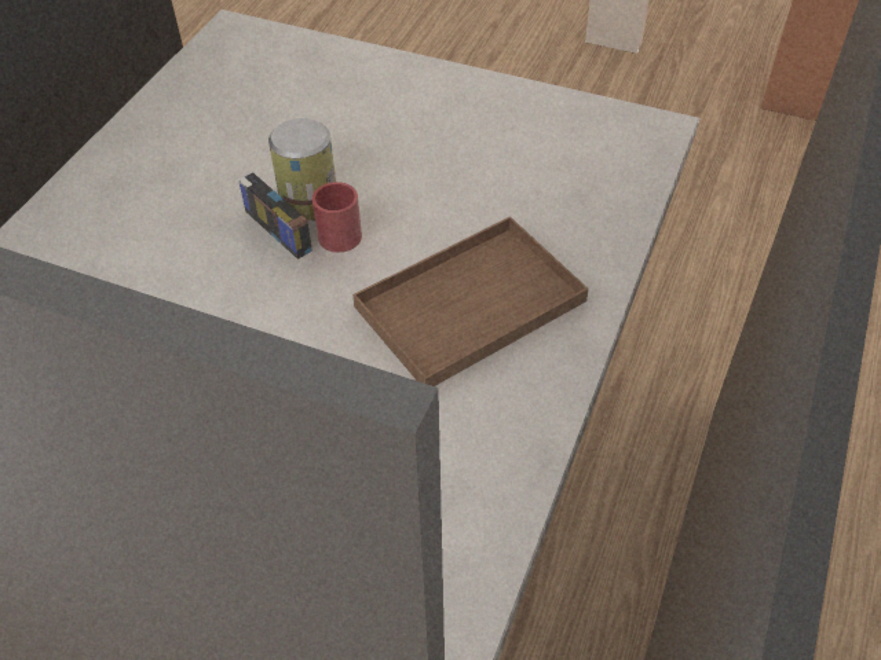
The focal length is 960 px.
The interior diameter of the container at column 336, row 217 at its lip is 46 mm.
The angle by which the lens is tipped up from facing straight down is 40°.
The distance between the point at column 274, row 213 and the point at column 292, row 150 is 78 mm.
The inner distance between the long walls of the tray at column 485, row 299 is 143 mm.
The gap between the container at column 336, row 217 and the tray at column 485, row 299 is 83 mm.
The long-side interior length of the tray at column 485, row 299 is 220 mm.
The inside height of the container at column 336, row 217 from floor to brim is 63 mm.
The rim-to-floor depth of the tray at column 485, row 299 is 19 mm.
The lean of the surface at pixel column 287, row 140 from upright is 90°.
